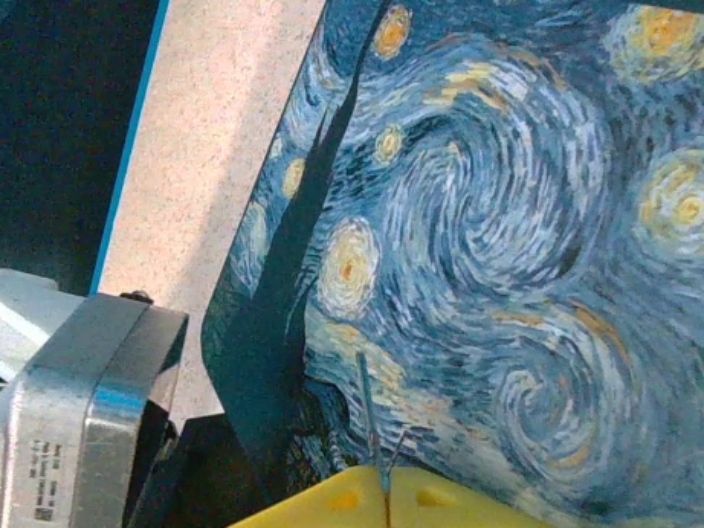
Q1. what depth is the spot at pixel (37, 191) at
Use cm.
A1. 65.5

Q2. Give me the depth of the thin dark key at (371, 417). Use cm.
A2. 11.9

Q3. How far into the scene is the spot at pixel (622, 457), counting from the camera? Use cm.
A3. 7.6

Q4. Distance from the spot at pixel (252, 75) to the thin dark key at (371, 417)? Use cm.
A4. 32.5

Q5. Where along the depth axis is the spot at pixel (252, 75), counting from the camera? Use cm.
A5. 39.7

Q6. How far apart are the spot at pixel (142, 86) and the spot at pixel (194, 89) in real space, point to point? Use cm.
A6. 22.9

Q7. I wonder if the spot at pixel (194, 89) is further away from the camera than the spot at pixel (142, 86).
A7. Nope

